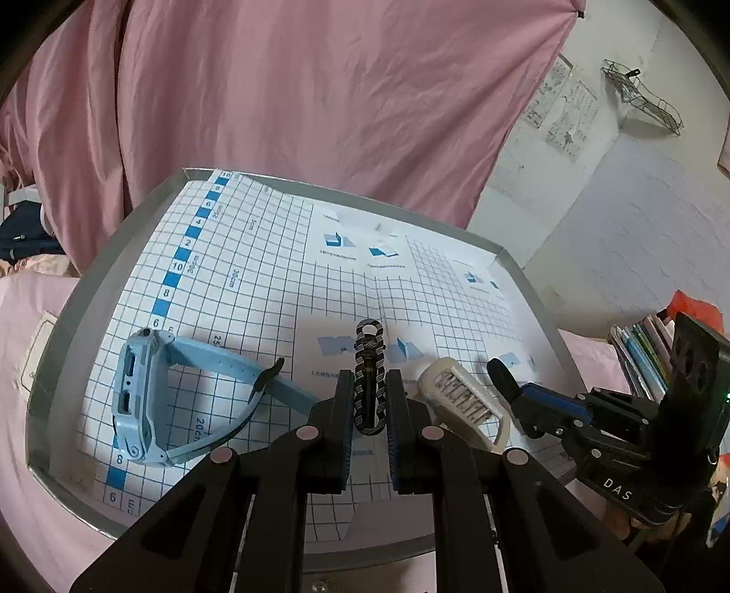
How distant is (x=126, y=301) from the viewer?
118mm

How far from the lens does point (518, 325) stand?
257mm

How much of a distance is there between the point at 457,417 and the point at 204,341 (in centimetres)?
13.8

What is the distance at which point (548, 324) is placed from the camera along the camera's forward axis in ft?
0.760

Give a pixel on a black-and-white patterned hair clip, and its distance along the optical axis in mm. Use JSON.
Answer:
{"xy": [369, 379], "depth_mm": 119}

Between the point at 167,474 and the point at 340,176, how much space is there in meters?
0.636

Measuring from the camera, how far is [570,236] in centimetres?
84.2

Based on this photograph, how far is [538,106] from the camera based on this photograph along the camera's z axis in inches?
21.01

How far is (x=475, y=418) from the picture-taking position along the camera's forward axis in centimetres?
12.9

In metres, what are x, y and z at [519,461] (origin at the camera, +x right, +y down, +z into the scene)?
(0.044, 0.044, 0.062)

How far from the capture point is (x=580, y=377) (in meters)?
0.188

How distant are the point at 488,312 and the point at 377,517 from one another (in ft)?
0.665

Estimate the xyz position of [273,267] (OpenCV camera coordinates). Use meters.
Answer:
(-0.063, -0.027, 0.182)

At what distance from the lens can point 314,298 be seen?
183 mm

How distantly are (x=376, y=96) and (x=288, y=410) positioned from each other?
0.577 metres

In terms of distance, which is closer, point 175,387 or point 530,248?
point 175,387

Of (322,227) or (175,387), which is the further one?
(322,227)

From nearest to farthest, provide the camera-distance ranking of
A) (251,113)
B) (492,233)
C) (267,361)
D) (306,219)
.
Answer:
(267,361), (306,219), (251,113), (492,233)
